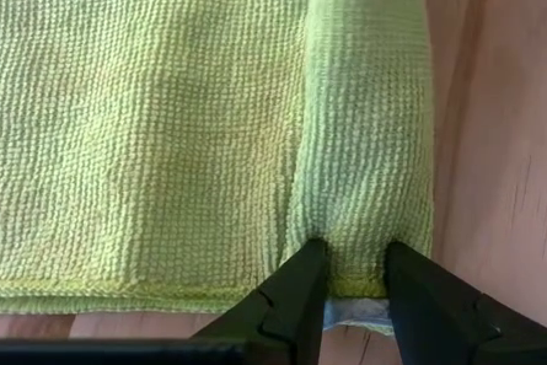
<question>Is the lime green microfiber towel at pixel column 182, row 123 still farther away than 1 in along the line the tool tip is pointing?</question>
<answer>nope</answer>
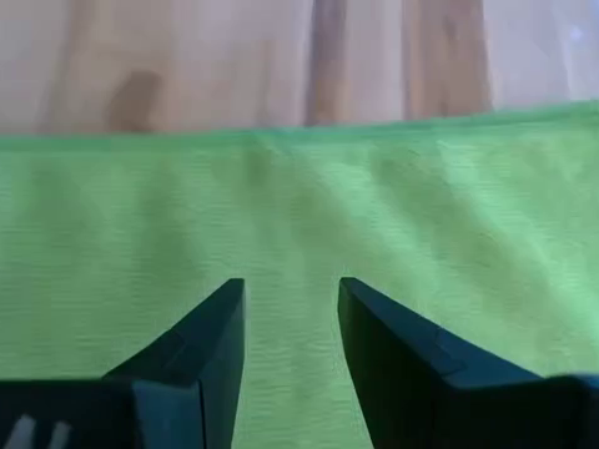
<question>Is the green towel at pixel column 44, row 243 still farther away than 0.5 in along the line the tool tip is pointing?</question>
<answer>yep</answer>
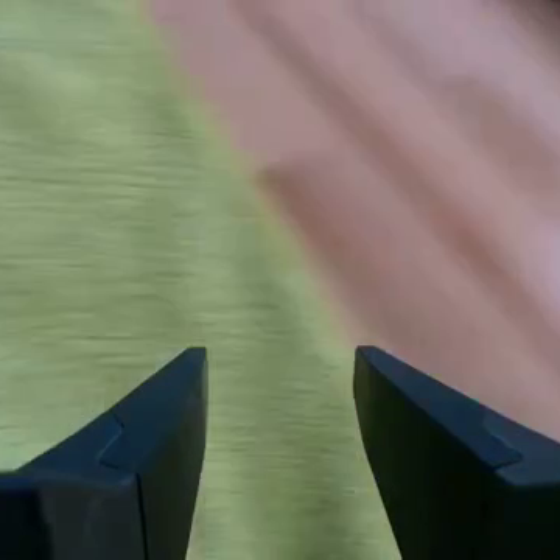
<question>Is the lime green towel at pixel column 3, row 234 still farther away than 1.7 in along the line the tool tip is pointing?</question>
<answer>yep</answer>
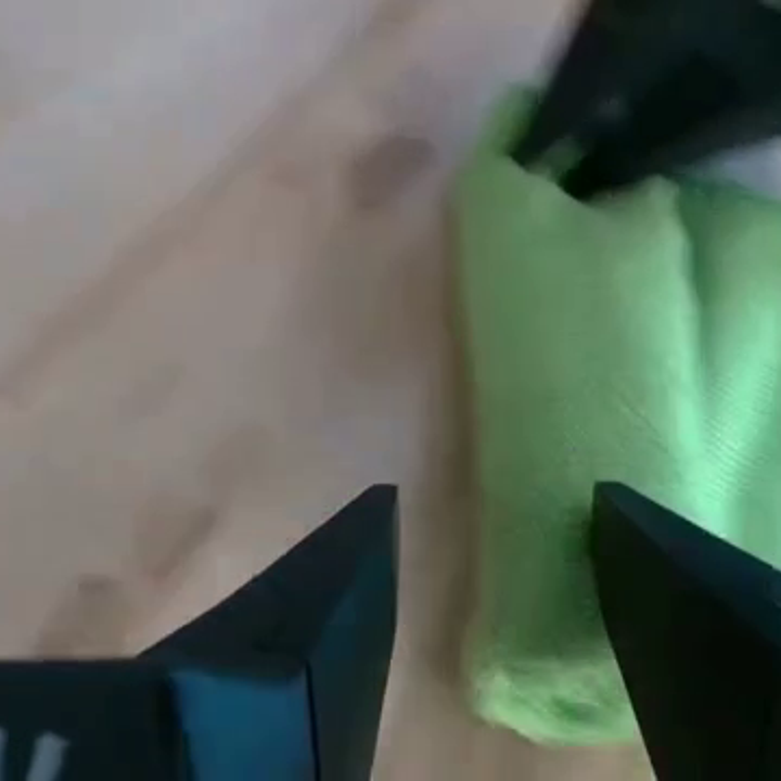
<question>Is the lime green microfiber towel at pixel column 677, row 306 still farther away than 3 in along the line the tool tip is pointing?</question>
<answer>nope</answer>
